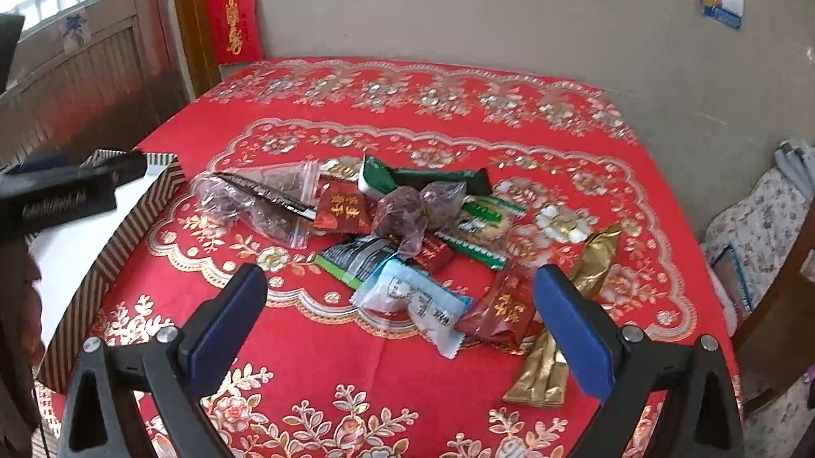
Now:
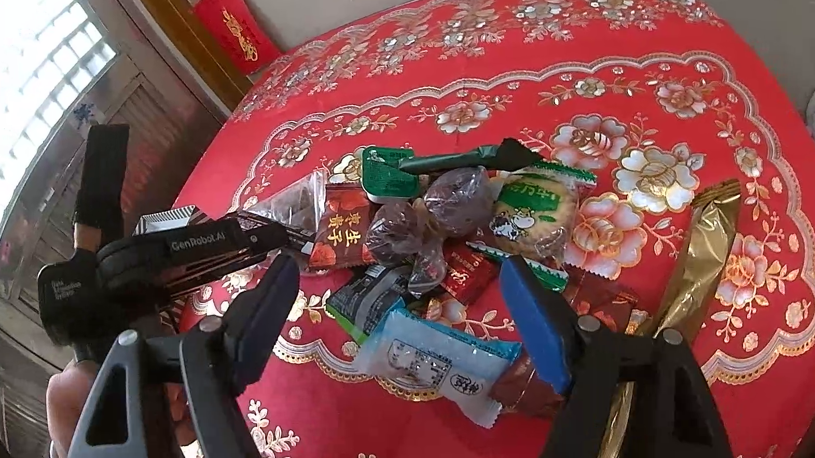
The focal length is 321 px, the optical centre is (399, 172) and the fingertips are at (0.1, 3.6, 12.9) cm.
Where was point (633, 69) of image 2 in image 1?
[559, 158]
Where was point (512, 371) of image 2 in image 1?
[470, 312]
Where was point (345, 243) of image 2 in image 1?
[345, 216]
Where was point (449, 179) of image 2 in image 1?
[439, 185]
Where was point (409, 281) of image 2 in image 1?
[399, 246]
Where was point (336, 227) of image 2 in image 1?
[338, 203]
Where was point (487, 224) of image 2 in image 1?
[454, 221]
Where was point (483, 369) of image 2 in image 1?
[452, 307]
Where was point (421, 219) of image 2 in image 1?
[421, 204]
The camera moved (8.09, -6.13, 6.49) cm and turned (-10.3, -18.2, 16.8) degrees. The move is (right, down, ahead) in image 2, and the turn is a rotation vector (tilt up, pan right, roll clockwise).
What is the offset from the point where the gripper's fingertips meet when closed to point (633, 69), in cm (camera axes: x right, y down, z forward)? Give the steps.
Same point in image 1: (559, 158)
Lens distortion: too large to triangulate
Estimated depth ≈ 22.2 cm
Right of the camera ≈ 21.2 cm
Down from the camera ≈ -9.3 cm
Offset = (right, down, depth) − fingertips = (21.2, -9.3, 22.2) − (0.1, 3.6, 12.9) = (21.1, -12.9, 9.3) cm
If I closed now, would that point be between the fingertips? no
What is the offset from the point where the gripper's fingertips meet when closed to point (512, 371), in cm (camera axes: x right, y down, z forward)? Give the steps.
Same point in image 1: (470, 312)
Lens distortion: too large to triangulate
Estimated depth ≈ 12.8 cm
Right of the camera ≈ 5.5 cm
Down from the camera ≈ 9.8 cm
Offset = (right, down, depth) − fingertips = (5.5, 9.8, 12.8) − (0.1, 3.6, 12.9) = (5.4, 6.2, -0.1) cm
If I closed now, would that point be between the fingertips? no
